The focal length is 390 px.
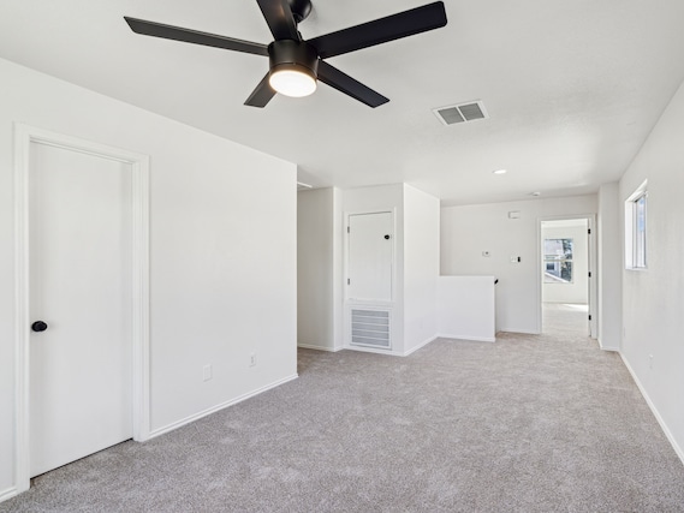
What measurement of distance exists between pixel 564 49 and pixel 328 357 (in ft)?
13.8

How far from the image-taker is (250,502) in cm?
207

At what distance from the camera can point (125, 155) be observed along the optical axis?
8.97ft

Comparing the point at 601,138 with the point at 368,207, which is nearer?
the point at 601,138

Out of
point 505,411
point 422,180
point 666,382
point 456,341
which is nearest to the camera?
point 666,382

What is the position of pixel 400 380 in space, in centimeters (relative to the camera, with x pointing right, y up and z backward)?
(64, -132, -411)

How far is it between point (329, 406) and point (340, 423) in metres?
0.37

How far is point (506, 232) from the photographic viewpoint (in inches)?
266

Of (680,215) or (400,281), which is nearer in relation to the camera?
(680,215)

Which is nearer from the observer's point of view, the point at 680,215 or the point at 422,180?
the point at 680,215

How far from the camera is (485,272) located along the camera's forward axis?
6943 mm

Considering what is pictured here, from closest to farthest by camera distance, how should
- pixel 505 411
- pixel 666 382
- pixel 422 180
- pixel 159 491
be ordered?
pixel 159 491
pixel 666 382
pixel 505 411
pixel 422 180

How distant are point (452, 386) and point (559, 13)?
3.27 meters

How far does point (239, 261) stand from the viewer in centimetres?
358

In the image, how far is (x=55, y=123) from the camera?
2407 millimetres

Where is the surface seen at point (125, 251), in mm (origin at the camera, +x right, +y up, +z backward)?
(-1531, 34, -2808)

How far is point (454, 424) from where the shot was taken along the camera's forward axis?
298 centimetres

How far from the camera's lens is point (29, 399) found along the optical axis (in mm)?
2313

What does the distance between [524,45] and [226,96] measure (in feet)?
5.93

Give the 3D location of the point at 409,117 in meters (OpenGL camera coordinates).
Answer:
(0.51, 1.04, -2.86)

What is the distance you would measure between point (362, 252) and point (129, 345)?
331cm

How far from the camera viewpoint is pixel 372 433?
9.37 ft

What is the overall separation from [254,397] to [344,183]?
2932 mm
